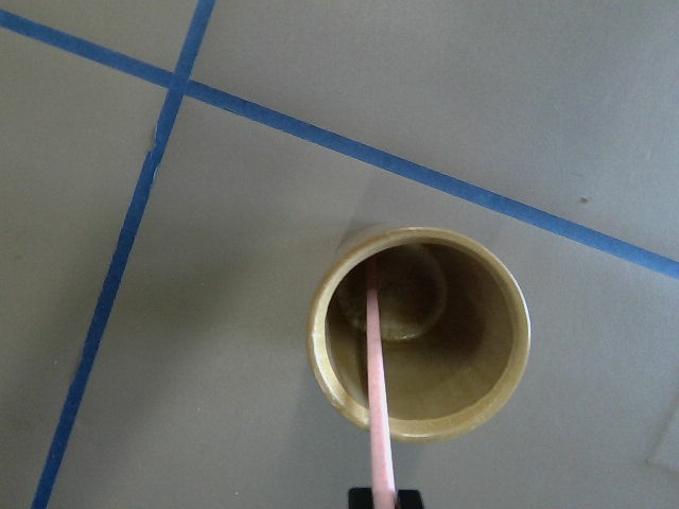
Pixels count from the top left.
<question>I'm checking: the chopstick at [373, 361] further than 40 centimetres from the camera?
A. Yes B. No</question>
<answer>B.</answer>
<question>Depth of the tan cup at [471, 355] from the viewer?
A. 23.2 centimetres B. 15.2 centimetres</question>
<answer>A.</answer>
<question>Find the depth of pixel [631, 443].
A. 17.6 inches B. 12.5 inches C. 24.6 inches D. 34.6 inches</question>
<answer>B.</answer>
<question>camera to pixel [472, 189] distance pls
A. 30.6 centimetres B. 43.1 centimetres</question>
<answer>A.</answer>
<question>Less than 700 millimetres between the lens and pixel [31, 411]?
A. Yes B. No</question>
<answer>A.</answer>
